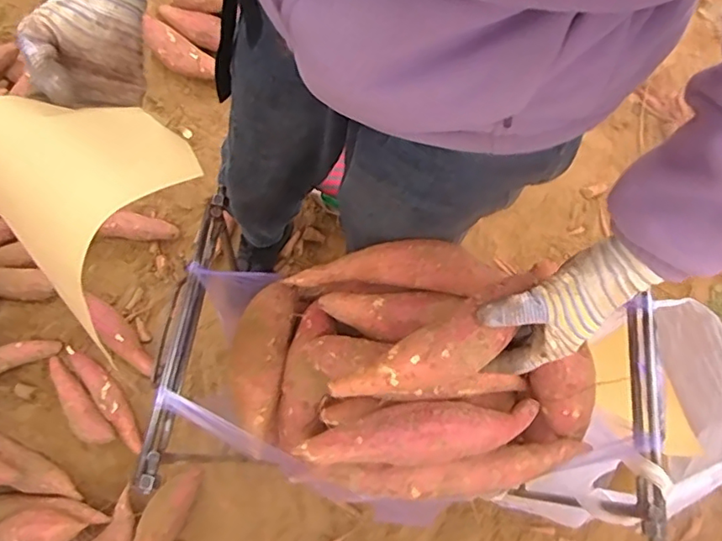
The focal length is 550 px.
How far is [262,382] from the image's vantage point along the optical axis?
24.13 inches

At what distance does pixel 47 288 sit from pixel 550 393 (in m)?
1.084

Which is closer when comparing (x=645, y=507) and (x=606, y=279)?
(x=606, y=279)

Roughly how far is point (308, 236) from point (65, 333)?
0.589 meters

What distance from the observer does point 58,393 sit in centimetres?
113.6

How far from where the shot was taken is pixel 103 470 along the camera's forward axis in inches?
44.70

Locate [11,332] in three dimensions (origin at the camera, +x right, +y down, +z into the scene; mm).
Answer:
(-773, 136, 1200)

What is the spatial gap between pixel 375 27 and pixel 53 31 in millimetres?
268

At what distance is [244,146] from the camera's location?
0.737 m

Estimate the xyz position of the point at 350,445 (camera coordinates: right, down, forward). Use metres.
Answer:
(-0.010, 0.164, 0.526)

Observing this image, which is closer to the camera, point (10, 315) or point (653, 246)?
point (653, 246)

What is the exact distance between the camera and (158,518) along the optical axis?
1.073 m

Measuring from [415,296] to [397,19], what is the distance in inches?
13.05

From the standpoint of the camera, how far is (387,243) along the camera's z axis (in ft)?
2.035

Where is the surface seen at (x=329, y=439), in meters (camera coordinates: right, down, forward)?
(-0.031, 0.159, 0.527)

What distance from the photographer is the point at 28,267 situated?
4.068 feet

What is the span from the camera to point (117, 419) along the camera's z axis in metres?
1.113

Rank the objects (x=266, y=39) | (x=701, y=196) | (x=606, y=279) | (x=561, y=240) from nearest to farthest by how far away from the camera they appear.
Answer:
(x=701, y=196) → (x=606, y=279) → (x=266, y=39) → (x=561, y=240)

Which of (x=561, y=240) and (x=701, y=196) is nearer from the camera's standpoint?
(x=701, y=196)

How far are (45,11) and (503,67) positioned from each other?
35.1 cm

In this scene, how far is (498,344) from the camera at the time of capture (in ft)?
1.560

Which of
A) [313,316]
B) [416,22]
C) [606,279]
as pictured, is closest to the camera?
[416,22]

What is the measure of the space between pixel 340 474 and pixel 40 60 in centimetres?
46.5
